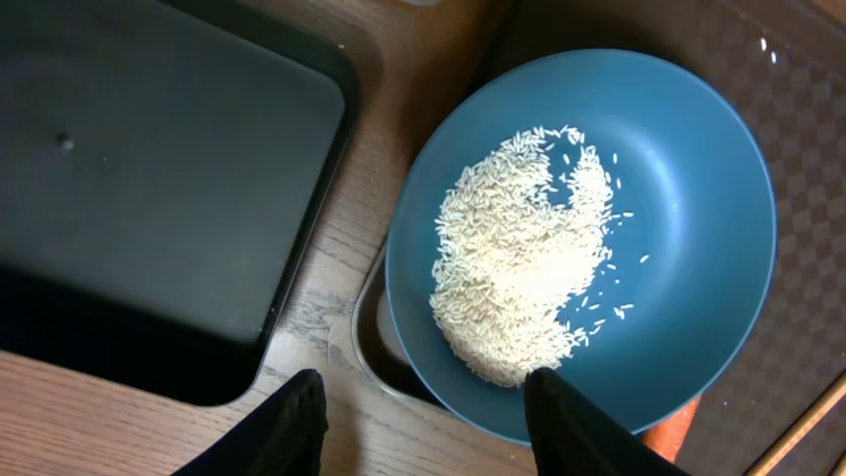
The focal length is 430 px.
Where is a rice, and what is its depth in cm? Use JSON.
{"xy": [521, 250], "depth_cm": 24.7}
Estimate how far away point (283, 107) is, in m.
0.23
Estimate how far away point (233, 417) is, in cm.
25.7
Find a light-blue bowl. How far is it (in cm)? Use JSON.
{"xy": [653, 117], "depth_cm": 22.4}
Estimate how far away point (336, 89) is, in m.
0.23
